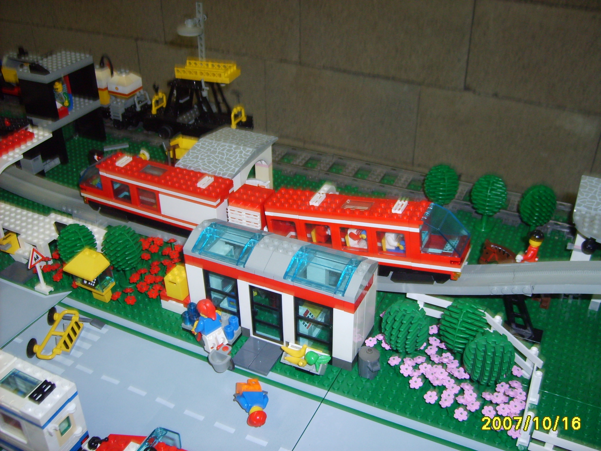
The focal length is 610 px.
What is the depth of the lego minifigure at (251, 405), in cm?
43.8
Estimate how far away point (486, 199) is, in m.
0.61
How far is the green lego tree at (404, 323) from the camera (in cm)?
45.6
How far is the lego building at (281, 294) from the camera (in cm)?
49.2
